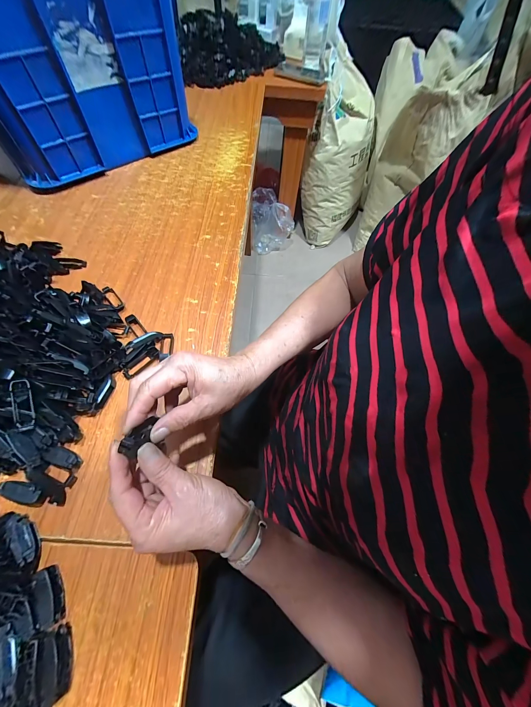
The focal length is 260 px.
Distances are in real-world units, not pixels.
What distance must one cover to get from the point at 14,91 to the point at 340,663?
85.0 cm

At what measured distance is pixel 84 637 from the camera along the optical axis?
24.6cm

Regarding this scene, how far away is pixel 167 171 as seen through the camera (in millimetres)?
581

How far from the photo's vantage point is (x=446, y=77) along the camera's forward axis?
1097 mm

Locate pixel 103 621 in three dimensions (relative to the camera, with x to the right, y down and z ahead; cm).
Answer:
(-15.9, 26.3, 25.2)

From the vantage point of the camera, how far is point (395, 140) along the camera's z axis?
0.968 metres

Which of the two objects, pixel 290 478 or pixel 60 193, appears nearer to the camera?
pixel 290 478

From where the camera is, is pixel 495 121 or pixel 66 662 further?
pixel 66 662

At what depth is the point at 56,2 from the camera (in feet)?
1.265

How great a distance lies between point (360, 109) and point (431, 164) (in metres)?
0.345

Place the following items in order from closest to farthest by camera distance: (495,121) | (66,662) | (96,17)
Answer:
(495,121) < (66,662) < (96,17)

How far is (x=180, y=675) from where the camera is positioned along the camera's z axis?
24.0 cm

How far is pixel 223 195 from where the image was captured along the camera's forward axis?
0.548m

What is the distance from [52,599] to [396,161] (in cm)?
146.1

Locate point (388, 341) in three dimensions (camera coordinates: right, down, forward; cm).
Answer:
(11.0, -1.1, 22.9)

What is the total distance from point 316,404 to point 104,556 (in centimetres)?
28.2

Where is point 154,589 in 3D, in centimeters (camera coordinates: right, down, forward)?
(-11.5, 24.4, 26.6)

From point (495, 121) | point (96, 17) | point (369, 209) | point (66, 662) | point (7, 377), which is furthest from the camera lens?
point (369, 209)

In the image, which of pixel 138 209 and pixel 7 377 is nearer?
pixel 7 377

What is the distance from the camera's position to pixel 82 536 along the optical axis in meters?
0.280

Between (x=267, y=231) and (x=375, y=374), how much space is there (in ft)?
3.763

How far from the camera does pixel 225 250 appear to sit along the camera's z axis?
0.483 meters

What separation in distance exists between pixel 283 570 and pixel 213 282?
15.76 inches
